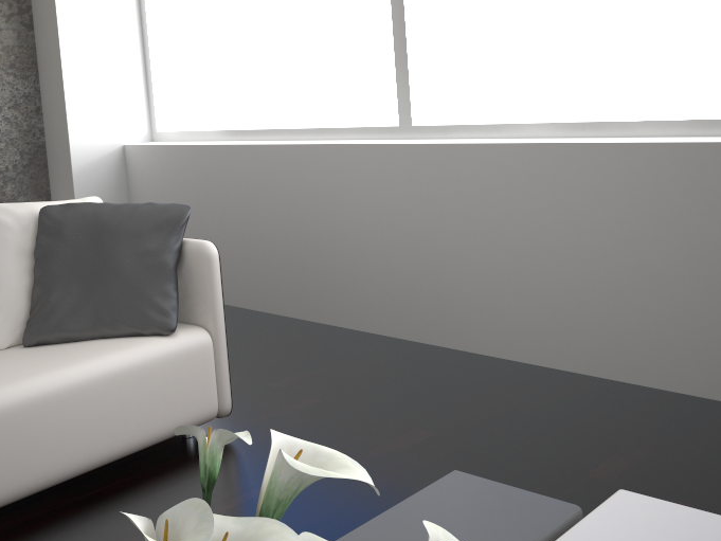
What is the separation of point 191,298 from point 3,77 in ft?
9.07

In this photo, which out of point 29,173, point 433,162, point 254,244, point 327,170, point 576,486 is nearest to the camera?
point 576,486

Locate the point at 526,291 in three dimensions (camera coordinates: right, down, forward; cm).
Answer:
(64, 8, 369)

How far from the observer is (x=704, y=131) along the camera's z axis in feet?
10.8

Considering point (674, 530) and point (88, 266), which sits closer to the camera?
point (674, 530)

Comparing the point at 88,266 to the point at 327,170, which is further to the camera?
the point at 327,170

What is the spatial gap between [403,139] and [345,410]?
1409 millimetres

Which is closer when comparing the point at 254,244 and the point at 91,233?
the point at 91,233

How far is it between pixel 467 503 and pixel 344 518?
0.74 m

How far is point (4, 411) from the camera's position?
2574 mm

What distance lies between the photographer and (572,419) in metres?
3.16

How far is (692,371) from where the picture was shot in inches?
130

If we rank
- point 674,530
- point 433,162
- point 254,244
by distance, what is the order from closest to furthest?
point 674,530
point 433,162
point 254,244

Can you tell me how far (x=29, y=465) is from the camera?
265cm

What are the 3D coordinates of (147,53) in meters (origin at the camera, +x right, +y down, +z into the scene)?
(-1.29, -1.31, 5.49)

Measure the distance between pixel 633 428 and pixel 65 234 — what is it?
1.96 meters

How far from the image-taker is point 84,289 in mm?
3071

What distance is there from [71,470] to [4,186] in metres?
2.98

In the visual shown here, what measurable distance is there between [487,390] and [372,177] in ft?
3.73

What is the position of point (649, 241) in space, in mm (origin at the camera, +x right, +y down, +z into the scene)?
(1001, -104, 3293)

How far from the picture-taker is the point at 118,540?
253 centimetres

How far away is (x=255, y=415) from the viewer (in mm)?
3380

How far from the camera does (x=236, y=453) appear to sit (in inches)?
120
